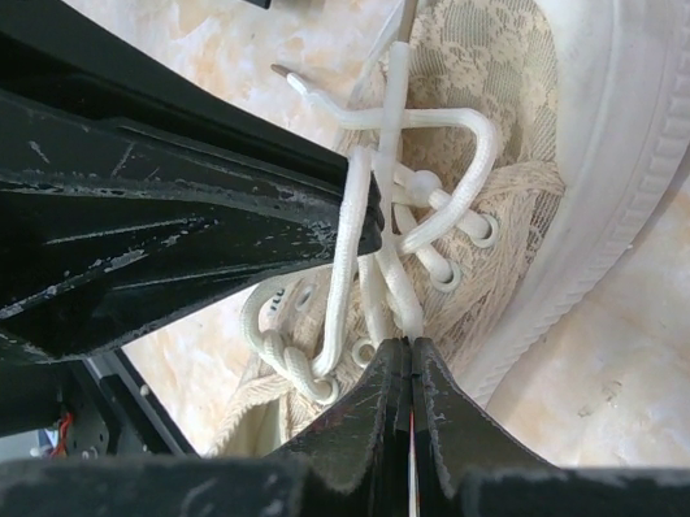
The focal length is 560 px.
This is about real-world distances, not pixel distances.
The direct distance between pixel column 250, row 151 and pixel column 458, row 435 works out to 2.9 inches.
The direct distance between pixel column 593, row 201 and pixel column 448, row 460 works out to 3.4 inches.
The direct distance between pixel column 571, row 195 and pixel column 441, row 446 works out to 3.1 inches.
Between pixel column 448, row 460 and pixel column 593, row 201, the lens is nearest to pixel column 448, row 460.
